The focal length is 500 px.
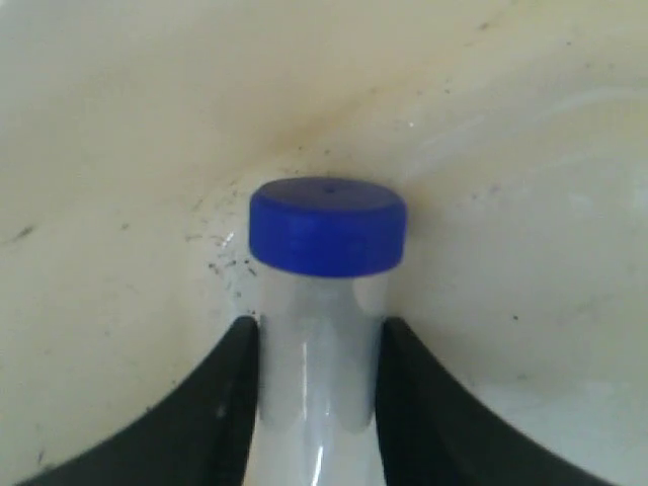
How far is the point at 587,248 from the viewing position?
9.9 cm

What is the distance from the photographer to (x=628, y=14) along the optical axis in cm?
8.7

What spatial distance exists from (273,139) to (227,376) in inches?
2.23

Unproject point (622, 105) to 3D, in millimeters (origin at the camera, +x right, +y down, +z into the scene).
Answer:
(54, -21, 92)

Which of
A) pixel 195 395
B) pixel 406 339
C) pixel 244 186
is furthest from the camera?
pixel 244 186

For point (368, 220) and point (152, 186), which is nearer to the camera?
point (368, 220)

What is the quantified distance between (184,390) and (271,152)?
5.9 cm

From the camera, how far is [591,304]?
10.1 centimetres

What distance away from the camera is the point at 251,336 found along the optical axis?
0.101m

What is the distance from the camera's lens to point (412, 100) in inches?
4.04

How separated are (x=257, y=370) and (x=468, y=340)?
0.047 meters

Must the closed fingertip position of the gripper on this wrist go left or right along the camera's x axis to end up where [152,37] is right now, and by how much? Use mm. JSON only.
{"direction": "left", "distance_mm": 41}

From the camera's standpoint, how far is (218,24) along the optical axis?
0.116 meters

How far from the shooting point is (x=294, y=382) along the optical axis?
0.286 feet

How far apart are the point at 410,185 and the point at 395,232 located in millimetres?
18

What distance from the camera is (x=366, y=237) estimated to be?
91 mm

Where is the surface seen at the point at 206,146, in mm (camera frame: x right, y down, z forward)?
(-29, -19, 124)

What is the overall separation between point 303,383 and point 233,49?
76 mm

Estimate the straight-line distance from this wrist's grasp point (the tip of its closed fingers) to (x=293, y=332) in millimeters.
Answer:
23

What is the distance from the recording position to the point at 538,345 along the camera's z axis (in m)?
0.107

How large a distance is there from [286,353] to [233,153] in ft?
0.166

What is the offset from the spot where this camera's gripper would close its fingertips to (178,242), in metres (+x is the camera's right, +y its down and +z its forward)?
(-0.037, -0.026, 0.009)

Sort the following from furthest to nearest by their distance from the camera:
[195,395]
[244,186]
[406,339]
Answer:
[244,186] > [406,339] > [195,395]

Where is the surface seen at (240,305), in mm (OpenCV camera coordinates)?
(-20, 20, 122)

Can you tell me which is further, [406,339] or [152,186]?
[152,186]
